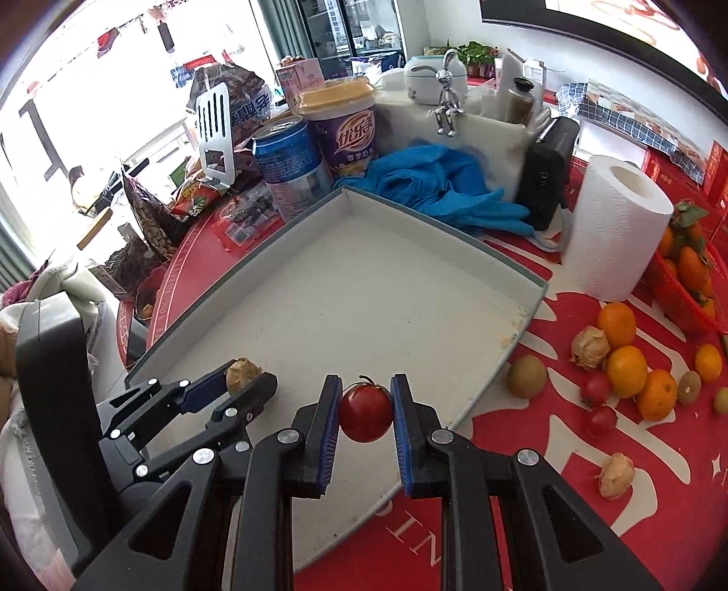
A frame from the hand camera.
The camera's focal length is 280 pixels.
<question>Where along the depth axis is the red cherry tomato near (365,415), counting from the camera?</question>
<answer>About 10.2cm.</answer>
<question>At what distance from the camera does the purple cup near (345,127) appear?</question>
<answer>About 22.4cm.</answer>
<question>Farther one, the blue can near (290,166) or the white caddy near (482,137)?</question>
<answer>The blue can.</answer>
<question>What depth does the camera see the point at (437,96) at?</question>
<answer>About 18.9cm.</answer>
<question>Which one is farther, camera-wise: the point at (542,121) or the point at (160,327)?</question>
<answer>The point at (160,327).</answer>
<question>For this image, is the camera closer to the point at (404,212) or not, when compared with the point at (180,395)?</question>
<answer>No.</answer>
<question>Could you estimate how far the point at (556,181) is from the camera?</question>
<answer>About 17.7cm.</answer>
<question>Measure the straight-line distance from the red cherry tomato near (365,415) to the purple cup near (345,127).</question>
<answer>About 24.6cm.</answer>
